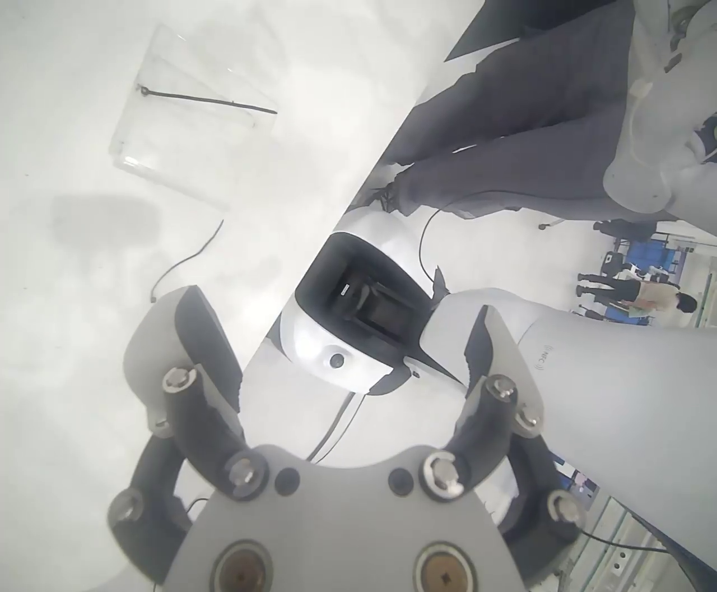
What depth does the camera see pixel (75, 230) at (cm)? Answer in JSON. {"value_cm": 18.8}
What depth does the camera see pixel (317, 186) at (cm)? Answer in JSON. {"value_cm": 30.1}
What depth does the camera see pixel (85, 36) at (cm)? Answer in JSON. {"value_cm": 15.7}
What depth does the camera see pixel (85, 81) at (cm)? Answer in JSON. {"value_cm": 16.7}
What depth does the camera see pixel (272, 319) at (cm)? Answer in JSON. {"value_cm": 31.2}
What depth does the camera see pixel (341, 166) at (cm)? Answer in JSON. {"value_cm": 31.2}
